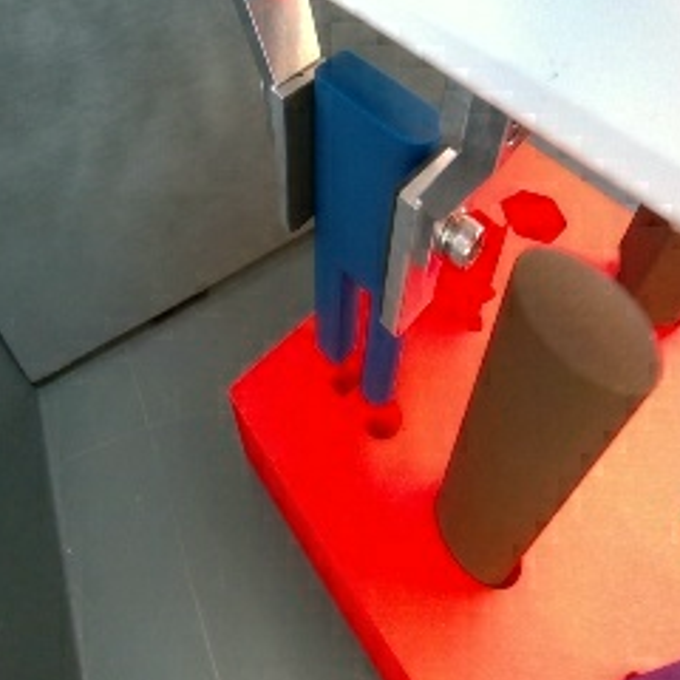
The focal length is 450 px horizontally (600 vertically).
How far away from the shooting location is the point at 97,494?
9.20 inches

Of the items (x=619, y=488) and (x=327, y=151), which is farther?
(x=619, y=488)

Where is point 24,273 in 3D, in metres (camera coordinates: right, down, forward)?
(-0.187, -0.030, 0.253)

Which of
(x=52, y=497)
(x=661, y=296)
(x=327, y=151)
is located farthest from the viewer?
(x=52, y=497)

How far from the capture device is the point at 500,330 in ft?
0.359

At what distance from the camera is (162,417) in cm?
25.6

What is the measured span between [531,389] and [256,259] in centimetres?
23.4

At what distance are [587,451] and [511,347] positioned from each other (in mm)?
25

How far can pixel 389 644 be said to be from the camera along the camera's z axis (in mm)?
158

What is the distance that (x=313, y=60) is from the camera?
0.441 ft

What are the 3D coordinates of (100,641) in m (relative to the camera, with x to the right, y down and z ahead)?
(-0.112, 0.106, 0.201)

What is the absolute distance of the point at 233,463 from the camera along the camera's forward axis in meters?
0.243

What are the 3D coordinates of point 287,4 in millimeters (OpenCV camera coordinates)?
(-15, -70, 122)

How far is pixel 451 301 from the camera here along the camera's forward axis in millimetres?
220

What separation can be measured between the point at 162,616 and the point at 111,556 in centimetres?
3.7

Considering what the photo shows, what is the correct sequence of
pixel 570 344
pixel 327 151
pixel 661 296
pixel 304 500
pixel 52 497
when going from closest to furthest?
pixel 570 344 < pixel 327 151 < pixel 304 500 < pixel 661 296 < pixel 52 497

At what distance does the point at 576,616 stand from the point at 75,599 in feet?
0.724

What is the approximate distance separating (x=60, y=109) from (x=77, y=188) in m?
0.035

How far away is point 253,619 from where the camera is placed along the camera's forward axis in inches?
8.11

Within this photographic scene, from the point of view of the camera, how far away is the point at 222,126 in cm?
29.0

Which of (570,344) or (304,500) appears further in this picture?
(304,500)

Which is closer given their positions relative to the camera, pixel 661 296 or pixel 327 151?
pixel 327 151

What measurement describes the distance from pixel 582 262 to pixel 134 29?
0.274 m
